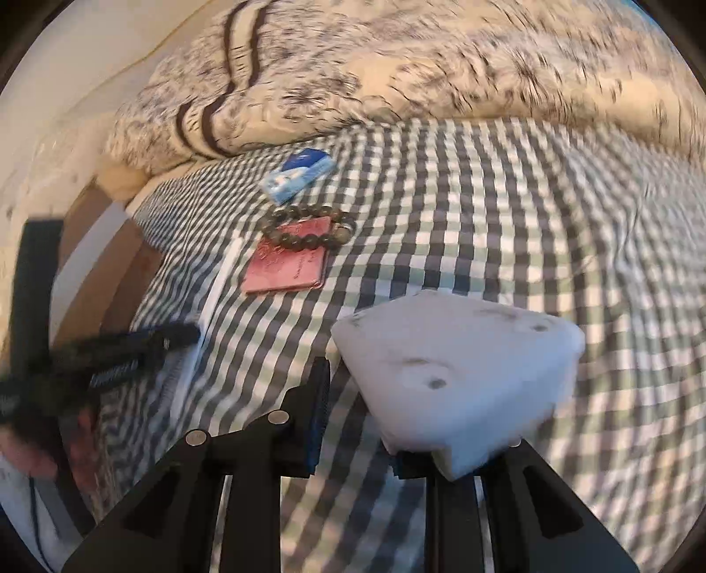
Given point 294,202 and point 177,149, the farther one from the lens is point 177,149.
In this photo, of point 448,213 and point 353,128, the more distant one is point 353,128.
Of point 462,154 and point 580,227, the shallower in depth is point 580,227.
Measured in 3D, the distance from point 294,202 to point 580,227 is 24.1 centimeters.
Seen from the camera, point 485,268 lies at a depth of 14.7 centimeters.
